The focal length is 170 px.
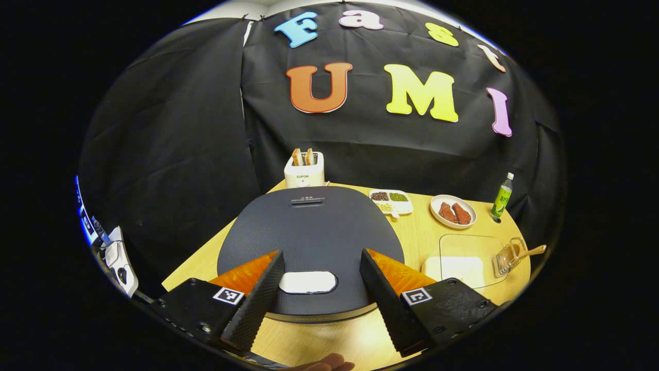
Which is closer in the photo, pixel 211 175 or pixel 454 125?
pixel 454 125

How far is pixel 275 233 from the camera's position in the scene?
179 mm

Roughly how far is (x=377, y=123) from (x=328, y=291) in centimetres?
69.8

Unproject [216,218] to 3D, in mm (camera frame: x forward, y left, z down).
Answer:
(725, 614, 189)

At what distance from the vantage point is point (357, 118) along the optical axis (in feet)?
2.119

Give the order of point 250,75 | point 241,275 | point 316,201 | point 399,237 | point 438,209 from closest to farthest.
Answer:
point 241,275 → point 316,201 → point 399,237 → point 438,209 → point 250,75

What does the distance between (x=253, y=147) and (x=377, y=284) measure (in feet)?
2.931

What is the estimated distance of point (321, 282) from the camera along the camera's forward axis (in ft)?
0.393

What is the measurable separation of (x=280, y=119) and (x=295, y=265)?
0.756 metres

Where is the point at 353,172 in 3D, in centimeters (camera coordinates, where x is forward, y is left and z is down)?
(76.1, -11.4, -8.2)

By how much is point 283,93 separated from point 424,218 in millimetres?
845

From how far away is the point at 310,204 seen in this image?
23.0 centimetres

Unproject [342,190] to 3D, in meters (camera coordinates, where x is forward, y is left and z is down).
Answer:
(0.266, -0.021, 0.005)

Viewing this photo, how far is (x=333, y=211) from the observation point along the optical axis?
0.709 feet

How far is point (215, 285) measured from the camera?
0.066 m

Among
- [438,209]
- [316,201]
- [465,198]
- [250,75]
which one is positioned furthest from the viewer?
[465,198]

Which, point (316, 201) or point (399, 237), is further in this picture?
point (399, 237)

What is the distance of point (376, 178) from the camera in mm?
749

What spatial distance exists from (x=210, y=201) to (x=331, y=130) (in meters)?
0.723

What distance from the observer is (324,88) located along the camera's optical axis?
0.609m

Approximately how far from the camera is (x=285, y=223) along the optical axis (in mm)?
194

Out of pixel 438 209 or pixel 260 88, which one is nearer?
pixel 438 209

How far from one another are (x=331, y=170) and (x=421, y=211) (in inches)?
18.00
